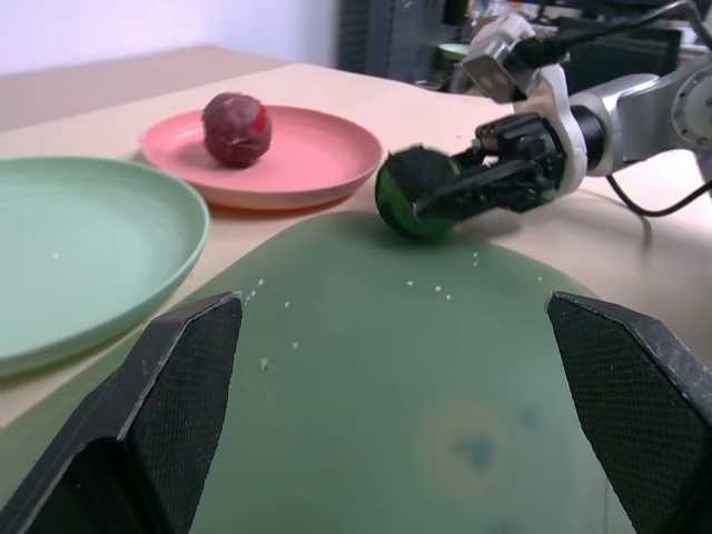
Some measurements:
### please estimate depth for the dark green-and-black chunk at (414, 193)
25.7 cm

### Please identify which of the spot at pixel (425, 307) and the spot at pixel (497, 78) is nearest the camera.
the spot at pixel (425, 307)

### Distance of the spot at pixel (569, 37) from the lens?
25.1 cm

### Where along the depth axis is the spot at pixel (619, 476), counting from the camera?
7.6 cm

### What's the distance from my viewpoint to the spot at pixel (414, 220)?
26.3 cm

